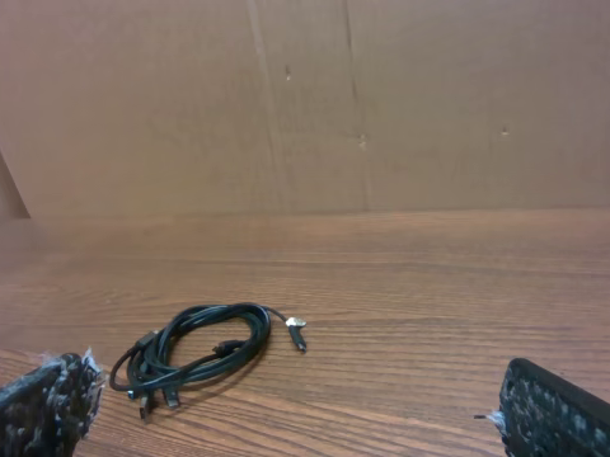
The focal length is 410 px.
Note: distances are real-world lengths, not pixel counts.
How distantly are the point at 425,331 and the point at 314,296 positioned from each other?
13.2cm

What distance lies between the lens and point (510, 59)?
50.3cm

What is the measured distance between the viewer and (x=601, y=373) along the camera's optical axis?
1.007 ft

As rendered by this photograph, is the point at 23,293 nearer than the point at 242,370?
No

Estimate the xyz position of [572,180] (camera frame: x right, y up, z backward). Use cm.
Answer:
(35.0, 6.2, -53.8)

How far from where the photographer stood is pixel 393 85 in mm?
563

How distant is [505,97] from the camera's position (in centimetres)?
52.3

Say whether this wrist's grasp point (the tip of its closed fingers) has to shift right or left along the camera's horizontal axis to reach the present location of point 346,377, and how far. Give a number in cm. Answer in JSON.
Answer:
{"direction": "right", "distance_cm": 3.6}

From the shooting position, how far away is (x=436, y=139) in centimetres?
57.5

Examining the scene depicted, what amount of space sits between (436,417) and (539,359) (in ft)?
0.333

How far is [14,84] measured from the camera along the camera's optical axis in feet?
2.621

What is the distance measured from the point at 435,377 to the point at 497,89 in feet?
1.247

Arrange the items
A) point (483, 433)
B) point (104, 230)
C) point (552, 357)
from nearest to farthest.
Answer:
1. point (483, 433)
2. point (552, 357)
3. point (104, 230)

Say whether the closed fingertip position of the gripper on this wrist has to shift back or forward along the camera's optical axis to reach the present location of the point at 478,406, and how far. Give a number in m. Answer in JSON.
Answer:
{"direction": "forward", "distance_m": 0.205}

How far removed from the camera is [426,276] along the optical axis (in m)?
0.464

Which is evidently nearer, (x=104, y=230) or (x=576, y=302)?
(x=576, y=302)

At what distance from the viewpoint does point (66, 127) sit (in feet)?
2.625

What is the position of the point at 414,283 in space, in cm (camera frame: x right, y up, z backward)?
(12.1, -6.1, -45.5)

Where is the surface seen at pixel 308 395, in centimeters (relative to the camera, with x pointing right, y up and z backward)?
(0.3, -13.7, -33.8)

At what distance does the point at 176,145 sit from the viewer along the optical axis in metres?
0.729

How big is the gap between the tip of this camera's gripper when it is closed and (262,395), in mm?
275

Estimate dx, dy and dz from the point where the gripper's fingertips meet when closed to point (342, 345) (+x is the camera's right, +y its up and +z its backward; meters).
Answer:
(0.036, -0.075, -0.290)

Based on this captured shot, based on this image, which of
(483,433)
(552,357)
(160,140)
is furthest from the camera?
(160,140)

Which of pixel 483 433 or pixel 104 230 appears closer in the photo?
pixel 483 433

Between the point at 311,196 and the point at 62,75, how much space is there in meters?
0.514

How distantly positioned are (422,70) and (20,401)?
1.858 ft

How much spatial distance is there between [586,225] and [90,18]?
800 mm
